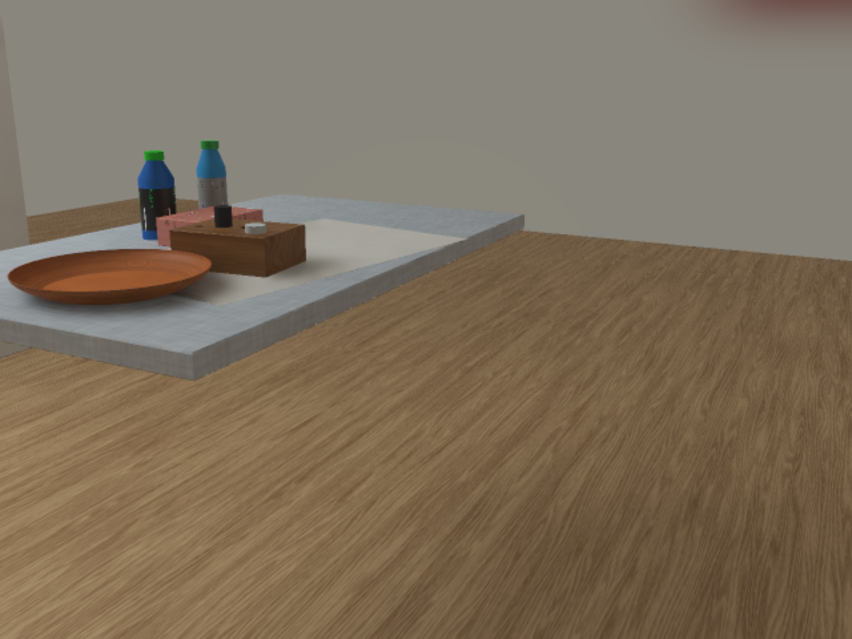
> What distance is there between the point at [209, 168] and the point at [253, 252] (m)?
About 0.368 metres.
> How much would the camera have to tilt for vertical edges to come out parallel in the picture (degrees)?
About 16 deg.
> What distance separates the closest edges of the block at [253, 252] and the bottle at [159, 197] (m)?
About 0.141 metres.
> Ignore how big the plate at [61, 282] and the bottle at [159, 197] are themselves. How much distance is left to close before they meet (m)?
About 0.195 metres.
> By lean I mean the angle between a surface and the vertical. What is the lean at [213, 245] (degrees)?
About 0 deg.
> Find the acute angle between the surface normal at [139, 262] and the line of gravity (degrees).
About 29 deg.
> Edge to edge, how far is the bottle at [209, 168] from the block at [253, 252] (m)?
About 0.191 metres.
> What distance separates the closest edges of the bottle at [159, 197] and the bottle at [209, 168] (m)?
About 0.060 metres.
